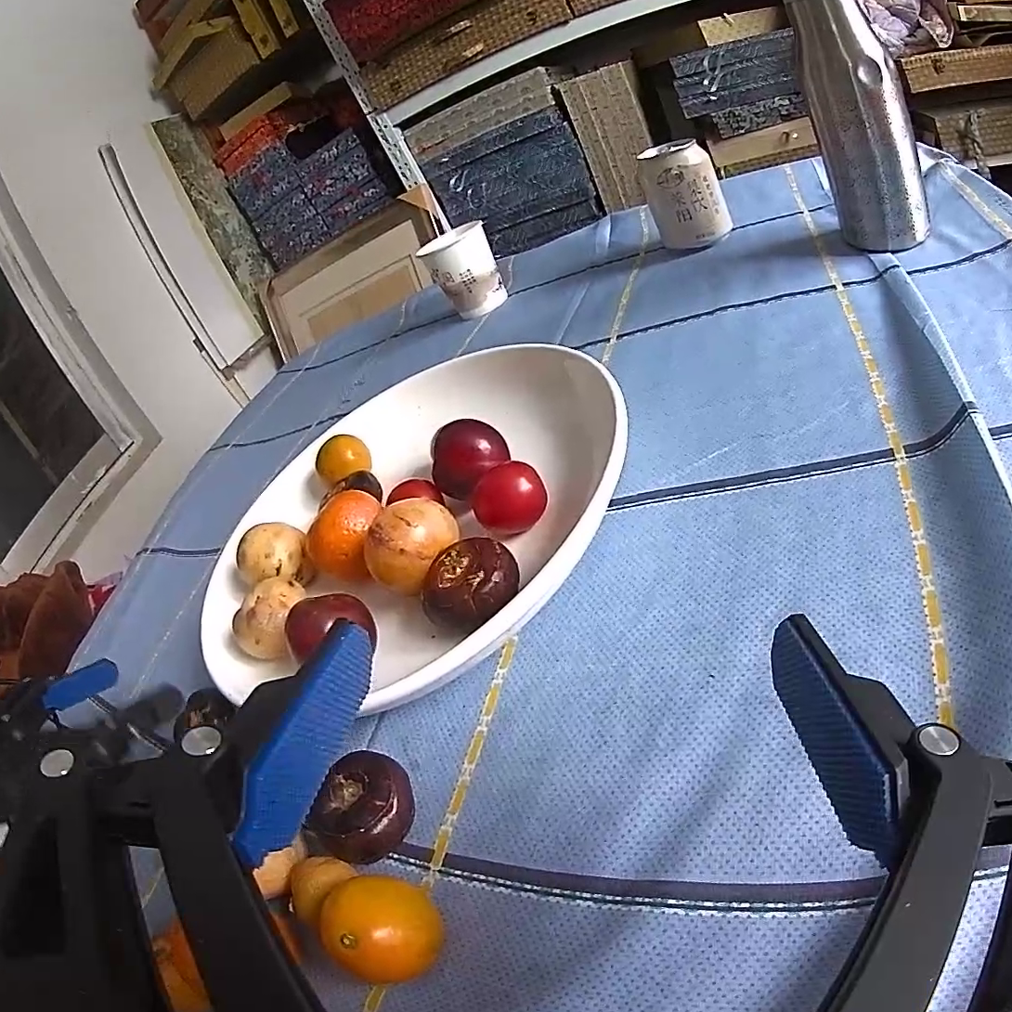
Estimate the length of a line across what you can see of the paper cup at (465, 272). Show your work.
True span ≈ 5.9 cm
Edge pixels: (441, 287), (493, 256)
Apparent span = sqrt((493 - 441)^2 + (287 - 256)^2) = 61 px
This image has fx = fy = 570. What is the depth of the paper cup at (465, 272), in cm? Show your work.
Depth = focal length * true span / apparent span = 570 * 5.9 / 61 = 55.1 cm
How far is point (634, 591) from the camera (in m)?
0.216
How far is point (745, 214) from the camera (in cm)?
48.4
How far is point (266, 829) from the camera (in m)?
0.062
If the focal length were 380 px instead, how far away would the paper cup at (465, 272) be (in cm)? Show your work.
Depth = focal length * true span / apparent span = 380 * 5.9 / 61 = 36.8 cm
